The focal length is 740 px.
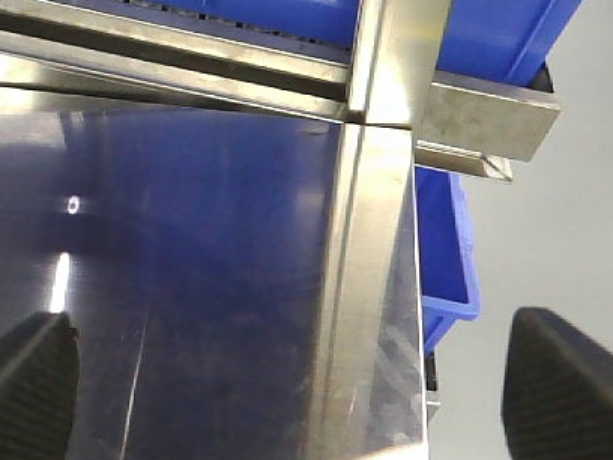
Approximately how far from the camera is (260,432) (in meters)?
0.43

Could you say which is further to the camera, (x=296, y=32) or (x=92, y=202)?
(x=296, y=32)

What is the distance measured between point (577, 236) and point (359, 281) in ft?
3.72

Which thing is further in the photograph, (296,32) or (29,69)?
(296,32)

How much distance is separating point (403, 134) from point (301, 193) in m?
0.12

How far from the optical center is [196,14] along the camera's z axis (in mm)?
673

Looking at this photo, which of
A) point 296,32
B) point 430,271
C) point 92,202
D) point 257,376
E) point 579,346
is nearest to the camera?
point 579,346

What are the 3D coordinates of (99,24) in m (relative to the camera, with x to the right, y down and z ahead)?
(-0.176, -0.175, 0.624)

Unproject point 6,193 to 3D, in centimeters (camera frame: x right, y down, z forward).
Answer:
(-21.4, -2.6, 53.2)

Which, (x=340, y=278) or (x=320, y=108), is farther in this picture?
(x=320, y=108)

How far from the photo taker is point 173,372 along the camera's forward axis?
0.45 m

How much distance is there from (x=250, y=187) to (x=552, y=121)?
29.6cm

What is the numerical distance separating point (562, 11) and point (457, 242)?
45.2 cm

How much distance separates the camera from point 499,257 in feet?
4.82

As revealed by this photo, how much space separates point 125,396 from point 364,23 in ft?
1.05

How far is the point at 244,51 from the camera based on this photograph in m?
0.63

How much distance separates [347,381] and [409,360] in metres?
0.04

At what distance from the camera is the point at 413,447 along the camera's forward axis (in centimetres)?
43.2

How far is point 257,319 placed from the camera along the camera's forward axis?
0.48 metres

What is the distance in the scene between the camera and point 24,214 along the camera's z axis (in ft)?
1.71

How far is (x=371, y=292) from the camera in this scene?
501 mm

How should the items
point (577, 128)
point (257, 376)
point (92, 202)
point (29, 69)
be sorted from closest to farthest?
point (257, 376), point (92, 202), point (29, 69), point (577, 128)

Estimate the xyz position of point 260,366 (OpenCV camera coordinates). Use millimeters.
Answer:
(-28, 82, 456)
